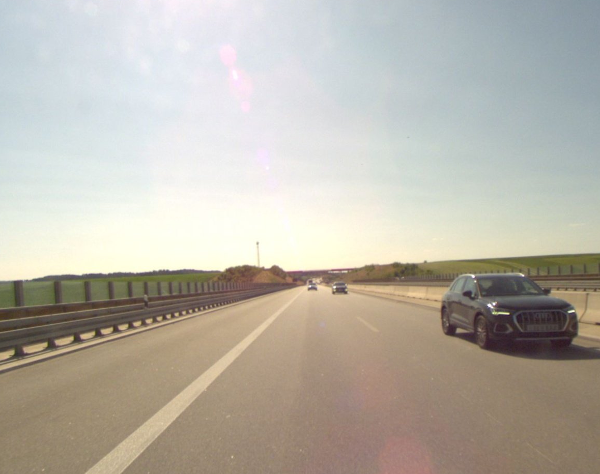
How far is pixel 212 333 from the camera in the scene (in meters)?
15.8

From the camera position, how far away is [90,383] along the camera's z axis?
816 cm

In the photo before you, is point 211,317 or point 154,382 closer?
point 154,382

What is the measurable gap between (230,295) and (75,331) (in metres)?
25.8

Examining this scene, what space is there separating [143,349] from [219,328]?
5367 millimetres

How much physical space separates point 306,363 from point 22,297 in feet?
27.7

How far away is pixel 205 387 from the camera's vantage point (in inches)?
304

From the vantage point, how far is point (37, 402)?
22.7 ft

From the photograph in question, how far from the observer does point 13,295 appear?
12621 millimetres

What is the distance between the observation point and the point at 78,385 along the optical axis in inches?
317

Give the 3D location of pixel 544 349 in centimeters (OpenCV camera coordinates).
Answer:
(539, 249, 1007)

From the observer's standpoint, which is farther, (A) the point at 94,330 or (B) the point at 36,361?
(A) the point at 94,330

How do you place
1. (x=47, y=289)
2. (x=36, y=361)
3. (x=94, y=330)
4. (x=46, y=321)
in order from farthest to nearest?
1. (x=47, y=289)
2. (x=94, y=330)
3. (x=46, y=321)
4. (x=36, y=361)

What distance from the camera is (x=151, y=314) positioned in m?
18.5

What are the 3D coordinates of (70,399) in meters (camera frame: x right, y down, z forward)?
(-3.50, 2.48, 7.03)

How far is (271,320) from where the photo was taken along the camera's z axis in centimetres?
2007

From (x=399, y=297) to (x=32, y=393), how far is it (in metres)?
31.1

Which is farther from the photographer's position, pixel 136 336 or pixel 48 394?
pixel 136 336

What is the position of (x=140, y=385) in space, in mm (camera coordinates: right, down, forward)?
(-2710, 2524, 7831)

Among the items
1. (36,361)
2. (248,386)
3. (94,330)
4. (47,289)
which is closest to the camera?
(248,386)

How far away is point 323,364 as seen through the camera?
923 centimetres

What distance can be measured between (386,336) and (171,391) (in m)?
7.67

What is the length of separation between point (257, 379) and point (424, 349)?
4.57m
